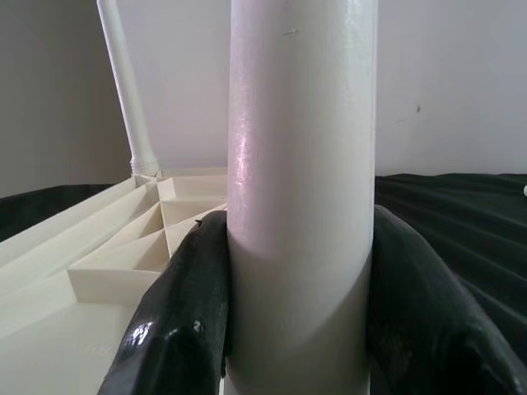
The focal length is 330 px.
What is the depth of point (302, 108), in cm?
6.4
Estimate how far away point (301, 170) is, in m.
0.064
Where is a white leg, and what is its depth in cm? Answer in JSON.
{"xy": [302, 53], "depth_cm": 6.3}
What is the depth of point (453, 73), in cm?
48.0
